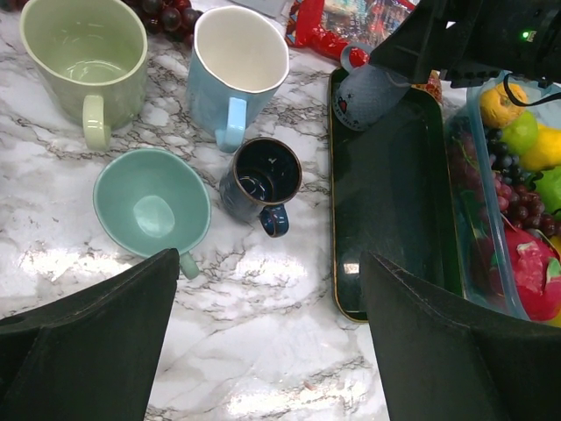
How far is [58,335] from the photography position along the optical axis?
2.82 inches

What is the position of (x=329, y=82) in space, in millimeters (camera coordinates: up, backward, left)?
(165, -425, -58)

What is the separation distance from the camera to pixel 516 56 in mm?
260

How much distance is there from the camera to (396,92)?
0.374 metres

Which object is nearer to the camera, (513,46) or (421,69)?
(513,46)

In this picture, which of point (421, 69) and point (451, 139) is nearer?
point (421, 69)

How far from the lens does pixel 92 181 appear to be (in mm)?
321

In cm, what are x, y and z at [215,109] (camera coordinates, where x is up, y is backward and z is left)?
(9.3, -30.3, 6.0)

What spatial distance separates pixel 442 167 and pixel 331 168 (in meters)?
0.177

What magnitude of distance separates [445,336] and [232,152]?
10.14 inches

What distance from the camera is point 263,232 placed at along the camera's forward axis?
37.1 cm

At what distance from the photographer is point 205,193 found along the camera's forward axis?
29.5cm

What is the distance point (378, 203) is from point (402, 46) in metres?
0.184

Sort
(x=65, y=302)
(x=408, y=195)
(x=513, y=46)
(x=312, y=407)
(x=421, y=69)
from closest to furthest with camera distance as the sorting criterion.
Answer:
(x=65, y=302) < (x=513, y=46) < (x=421, y=69) < (x=312, y=407) < (x=408, y=195)

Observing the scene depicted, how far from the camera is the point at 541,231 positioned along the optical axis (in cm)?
45.3

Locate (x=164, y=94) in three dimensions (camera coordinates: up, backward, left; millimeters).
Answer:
(130, -368, 128)

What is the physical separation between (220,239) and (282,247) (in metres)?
0.068

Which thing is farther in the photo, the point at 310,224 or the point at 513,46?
the point at 310,224

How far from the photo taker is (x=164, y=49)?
0.379 m

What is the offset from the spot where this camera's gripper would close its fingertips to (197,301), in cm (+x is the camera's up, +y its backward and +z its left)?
(-6.5, -18.1, 7.6)

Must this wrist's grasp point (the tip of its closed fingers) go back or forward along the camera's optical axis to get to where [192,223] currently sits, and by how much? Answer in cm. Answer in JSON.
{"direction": "forward", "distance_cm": 16.0}

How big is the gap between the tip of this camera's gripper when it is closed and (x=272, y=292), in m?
0.218

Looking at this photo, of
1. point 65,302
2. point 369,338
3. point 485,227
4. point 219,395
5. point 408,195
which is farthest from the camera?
point 408,195

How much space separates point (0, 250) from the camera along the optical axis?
0.929ft

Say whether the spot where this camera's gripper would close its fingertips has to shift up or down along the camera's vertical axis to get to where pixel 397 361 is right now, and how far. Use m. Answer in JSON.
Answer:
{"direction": "down", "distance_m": 0.025}

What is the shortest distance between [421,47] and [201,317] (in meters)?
0.320

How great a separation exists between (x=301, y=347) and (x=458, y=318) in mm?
304
